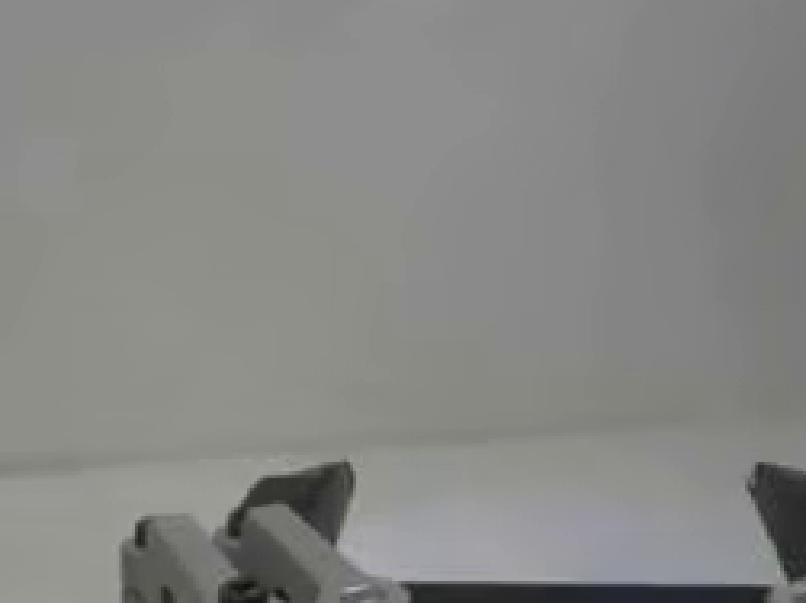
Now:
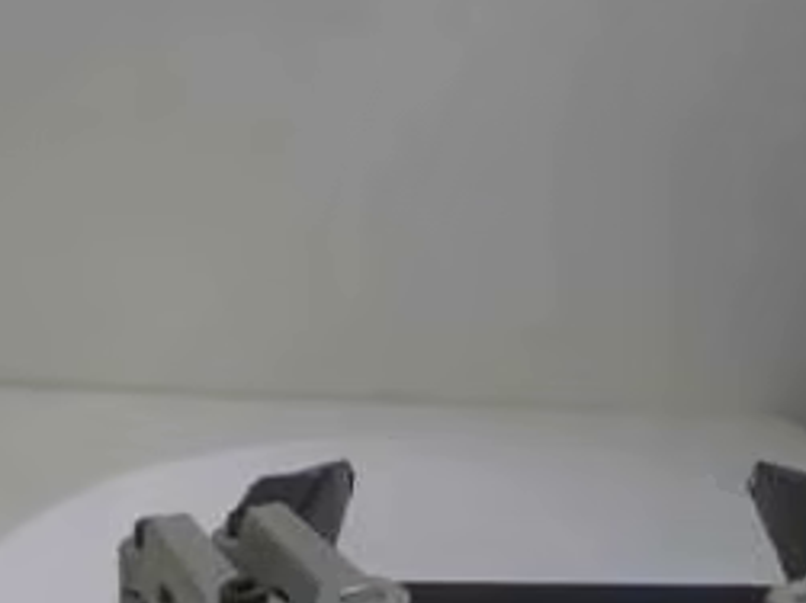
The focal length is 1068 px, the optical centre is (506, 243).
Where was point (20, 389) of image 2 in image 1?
[94, 469]
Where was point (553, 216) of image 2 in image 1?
[611, 227]
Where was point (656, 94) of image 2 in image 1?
[704, 85]
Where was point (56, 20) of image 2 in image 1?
[79, 94]
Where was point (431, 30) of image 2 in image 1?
[460, 51]
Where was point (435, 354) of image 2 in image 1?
[506, 384]
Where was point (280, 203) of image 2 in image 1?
[328, 249]
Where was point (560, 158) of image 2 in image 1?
[611, 166]
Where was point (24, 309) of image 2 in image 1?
[86, 388]
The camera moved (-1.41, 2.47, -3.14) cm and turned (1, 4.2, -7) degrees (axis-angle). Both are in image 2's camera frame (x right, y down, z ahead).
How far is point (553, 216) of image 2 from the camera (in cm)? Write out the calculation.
In image 1: (611, 227)
Lens distortion: small
Without the rotation = (611, 227) rotated by (-1, -4.2, 7) degrees = (533, 254)
Parallax in y = 254 − 216 = 38 px
Pixels from centre = 254 − 243 = 11 px
Depth = (focal length × move down − pixels from centre × move ahead) / parallax = (1068 × 2.47 − 11 × (-3.14)) / 38 = (2637.96 − (-34.54)) / 38 = 2672.5 / 38 = 70.3 cm
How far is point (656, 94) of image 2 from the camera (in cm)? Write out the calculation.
In image 1: (704, 85)
Lens distortion: small
Without the rotation = (704, 85) rotated by (-1, -4.2, 7) degrees = (640, 126)
Parallax in y = 126 − 94 = 32 px
Pixels from centre = 126 − 243 = -117 px
Depth = (focal length × move down − pixels from centre × move ahead) / parallax = (1068 × 2.47 − (-117) × (-3.14)) / 32 = (2637.96 − 367.38) / 32 = 2270.58 / 32 = 71.0 cm
